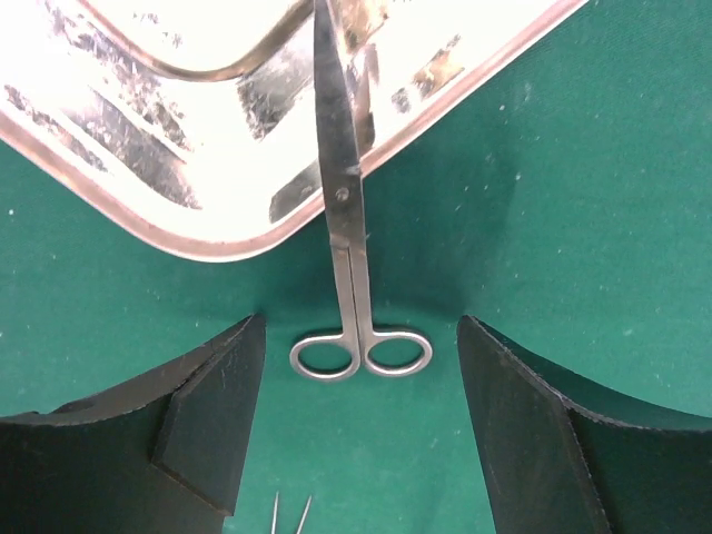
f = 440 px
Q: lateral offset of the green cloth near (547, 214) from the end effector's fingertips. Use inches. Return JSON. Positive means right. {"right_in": 2.3}
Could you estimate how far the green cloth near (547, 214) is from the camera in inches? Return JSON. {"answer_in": 5.3}
